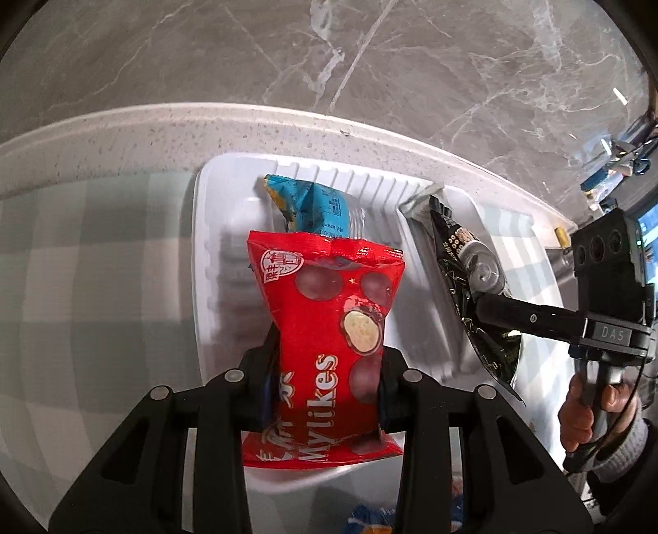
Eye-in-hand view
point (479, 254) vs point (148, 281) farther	point (479, 254)
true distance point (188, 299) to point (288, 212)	0.086 m
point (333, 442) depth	0.076 m
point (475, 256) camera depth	0.182 m
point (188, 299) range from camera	0.150 m
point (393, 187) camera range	0.238 m
